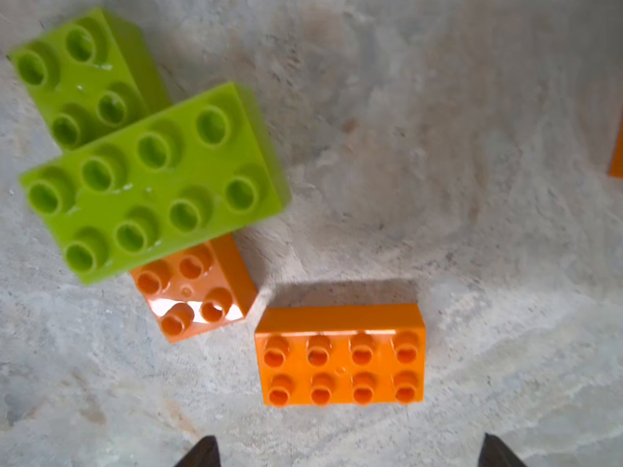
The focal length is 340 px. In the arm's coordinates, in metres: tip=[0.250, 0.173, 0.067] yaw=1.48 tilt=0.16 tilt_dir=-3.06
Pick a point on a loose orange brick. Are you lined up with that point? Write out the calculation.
Loose orange brick: pixel (340, 356)
Spot straight below the gripper: (351, 367)
Error right in the image ≈ -0.003 m
Error up in the image ≈ 0.005 m
Image right, in the arm's axes = (cos(yaw), sin(yaw)) = (cos(1.48), sin(1.48)) = (0.091, 0.996)
Image up, in the arm's axes = (-sin(yaw), cos(yaw)) = (-0.996, 0.091)
Move = error right * image right + error up * image up = -0.003 * (0.091, 0.996) + 0.005 * (-0.996, 0.091) = (-0.005, -0.003) m
New position = tip + move = (0.250, 0.173) + (-0.005, -0.003) = (0.245, 0.170) m
Length of the move = sqrt((-0.005)^2 + (-0.003)^2) = 0.006 m
Lined up (within 0.02 m)? 0.006 < 0.02, so yes
